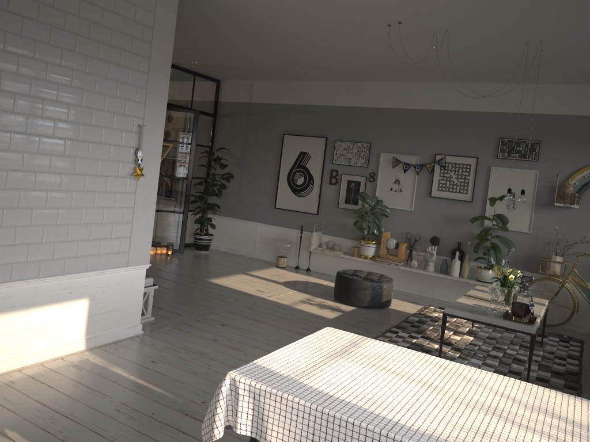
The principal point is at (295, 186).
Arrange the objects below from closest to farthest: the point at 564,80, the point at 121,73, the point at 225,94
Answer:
the point at 121,73
the point at 564,80
the point at 225,94

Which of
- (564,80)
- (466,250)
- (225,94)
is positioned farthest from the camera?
(225,94)

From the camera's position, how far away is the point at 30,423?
274 cm

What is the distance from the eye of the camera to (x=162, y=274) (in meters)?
6.56

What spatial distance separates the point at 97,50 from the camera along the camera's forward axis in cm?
363

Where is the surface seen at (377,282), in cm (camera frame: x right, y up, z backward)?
(97, -114, -604)

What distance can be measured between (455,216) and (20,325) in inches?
214

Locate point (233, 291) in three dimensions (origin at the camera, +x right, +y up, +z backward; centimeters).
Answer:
(-74, -127, -615)

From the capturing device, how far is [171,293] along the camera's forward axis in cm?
574

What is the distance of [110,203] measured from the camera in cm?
389

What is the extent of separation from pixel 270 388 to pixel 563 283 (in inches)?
217

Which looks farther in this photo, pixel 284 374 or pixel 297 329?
pixel 297 329

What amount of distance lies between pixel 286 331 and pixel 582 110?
453cm

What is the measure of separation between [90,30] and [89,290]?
1.90 metres

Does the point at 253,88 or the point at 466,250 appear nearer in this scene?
the point at 466,250

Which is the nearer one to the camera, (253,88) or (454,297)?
(454,297)

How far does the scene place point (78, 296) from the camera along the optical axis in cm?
376

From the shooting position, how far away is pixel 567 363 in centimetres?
481

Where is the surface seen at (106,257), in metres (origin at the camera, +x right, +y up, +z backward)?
(-1.45, -0.55, -3.91)

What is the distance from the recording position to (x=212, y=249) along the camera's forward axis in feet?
29.4

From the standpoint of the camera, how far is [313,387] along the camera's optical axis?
1.75m

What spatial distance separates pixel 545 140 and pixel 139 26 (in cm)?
511

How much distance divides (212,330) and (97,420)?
1.83 m
